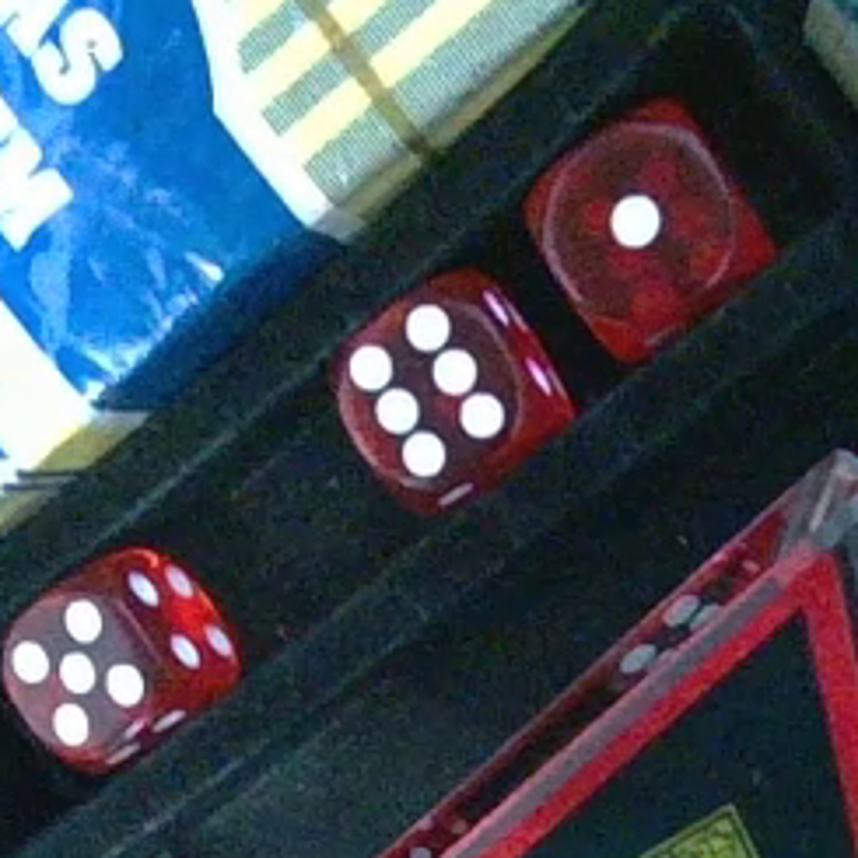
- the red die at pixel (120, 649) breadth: 2.0 centimetres
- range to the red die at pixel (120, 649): 12.3 centimetres
